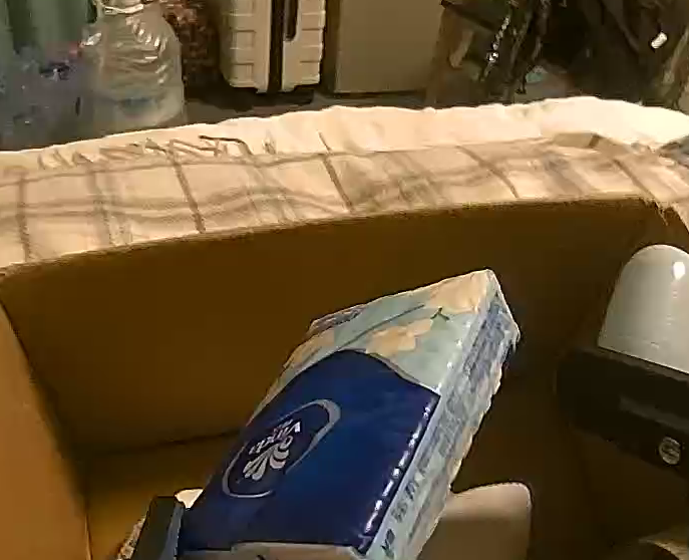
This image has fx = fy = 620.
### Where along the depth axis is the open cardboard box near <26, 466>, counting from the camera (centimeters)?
14.0 centimeters from the camera.

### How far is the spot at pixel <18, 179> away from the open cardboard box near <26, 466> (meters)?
They're about 0.242 meters apart.

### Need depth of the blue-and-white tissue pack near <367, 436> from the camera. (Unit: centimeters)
It's 9.2 centimeters away.

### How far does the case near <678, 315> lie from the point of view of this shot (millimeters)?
Approximately 127 millimeters.

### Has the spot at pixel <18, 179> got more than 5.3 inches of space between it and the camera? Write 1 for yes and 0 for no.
1

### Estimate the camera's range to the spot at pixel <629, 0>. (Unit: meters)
1.108 meters.

